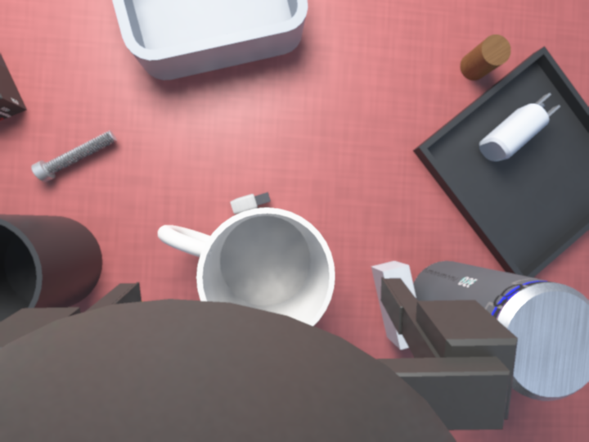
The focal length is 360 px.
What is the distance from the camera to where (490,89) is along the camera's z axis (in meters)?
0.311

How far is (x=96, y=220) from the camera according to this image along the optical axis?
0.295 meters

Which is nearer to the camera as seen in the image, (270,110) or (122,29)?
(122,29)

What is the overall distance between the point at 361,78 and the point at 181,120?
158 mm

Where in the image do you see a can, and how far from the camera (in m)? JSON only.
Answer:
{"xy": [530, 317], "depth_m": 0.198}

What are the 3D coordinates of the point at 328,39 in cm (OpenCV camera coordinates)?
(2.9, -15.5, 31.2)

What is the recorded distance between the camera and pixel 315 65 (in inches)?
12.25

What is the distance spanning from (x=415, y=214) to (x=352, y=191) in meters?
0.060

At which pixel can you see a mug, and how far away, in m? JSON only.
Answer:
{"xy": [262, 263], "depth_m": 0.303}

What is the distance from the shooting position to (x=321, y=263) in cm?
24.9

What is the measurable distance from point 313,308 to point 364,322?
102 mm

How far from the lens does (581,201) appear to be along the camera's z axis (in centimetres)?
32.9

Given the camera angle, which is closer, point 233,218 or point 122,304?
point 122,304

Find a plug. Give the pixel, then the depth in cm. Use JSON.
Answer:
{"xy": [249, 202], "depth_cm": 29.6}

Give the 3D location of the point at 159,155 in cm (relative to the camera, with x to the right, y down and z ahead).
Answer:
(-11.1, -5.4, 30.0)

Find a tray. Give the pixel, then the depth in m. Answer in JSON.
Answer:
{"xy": [528, 185], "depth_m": 0.325}

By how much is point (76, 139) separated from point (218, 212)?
127 millimetres

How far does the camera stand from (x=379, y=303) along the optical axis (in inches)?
12.43

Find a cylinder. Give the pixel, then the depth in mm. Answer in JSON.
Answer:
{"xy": [485, 57], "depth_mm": 291}

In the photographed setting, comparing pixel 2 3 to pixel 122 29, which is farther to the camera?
pixel 2 3

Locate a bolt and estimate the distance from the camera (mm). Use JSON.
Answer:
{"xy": [71, 156], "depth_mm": 282}

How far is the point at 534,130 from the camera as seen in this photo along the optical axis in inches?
11.56

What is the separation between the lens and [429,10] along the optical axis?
32.0 cm
